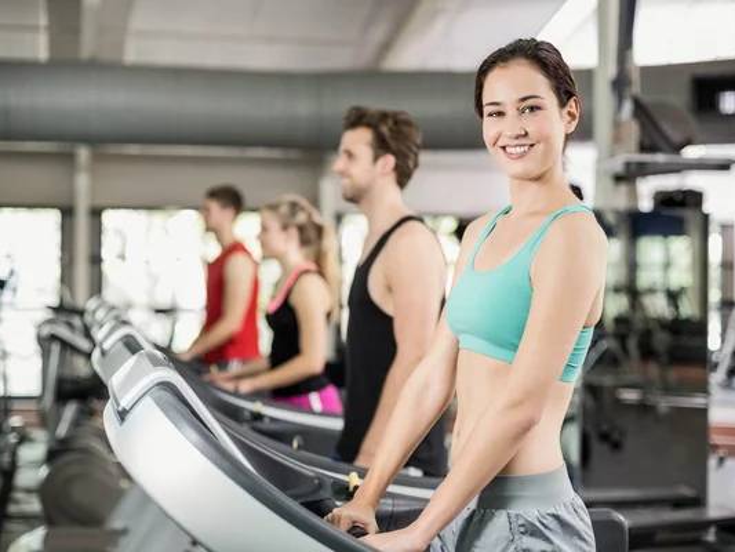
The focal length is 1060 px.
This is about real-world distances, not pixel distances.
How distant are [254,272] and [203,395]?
5.08 feet

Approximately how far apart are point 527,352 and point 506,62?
1.11 ft

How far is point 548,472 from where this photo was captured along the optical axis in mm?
1213

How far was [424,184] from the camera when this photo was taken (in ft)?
33.0

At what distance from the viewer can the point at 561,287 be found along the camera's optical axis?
1115 millimetres

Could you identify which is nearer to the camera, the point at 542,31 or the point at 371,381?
the point at 371,381

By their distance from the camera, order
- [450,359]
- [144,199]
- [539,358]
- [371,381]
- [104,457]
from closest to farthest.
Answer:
[539,358] < [450,359] < [371,381] < [104,457] < [144,199]

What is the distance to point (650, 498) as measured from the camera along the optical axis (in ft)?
14.1

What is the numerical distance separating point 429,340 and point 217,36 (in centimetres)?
630

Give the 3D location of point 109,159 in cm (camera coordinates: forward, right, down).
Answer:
(976, -237, -107)

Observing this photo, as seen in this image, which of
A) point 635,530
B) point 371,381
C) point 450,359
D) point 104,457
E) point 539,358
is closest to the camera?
point 539,358

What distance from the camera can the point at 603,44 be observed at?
4.75 meters

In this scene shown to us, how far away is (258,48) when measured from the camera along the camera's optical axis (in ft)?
26.1

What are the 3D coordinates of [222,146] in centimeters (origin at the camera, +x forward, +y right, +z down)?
(634, -87, -77)

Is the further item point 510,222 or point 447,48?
point 447,48

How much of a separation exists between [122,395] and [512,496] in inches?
17.7

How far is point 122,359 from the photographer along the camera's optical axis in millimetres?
1431

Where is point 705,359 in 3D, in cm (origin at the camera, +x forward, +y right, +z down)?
(454, 145, 36)

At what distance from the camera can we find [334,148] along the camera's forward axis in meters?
6.28

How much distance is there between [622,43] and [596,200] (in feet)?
2.29

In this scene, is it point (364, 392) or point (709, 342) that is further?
point (709, 342)

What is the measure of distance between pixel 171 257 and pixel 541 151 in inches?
343

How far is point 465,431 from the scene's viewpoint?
1.25 m
